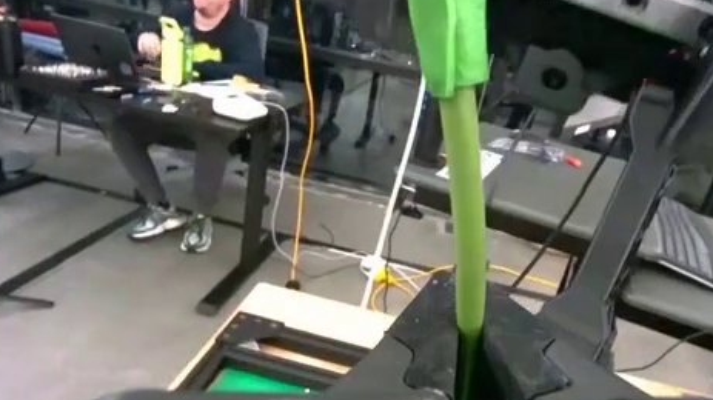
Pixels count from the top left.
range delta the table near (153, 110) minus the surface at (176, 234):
-0.76 meters
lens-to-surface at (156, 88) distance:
1.92 meters
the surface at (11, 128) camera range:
3.28 meters
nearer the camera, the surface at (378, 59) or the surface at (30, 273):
the surface at (30, 273)
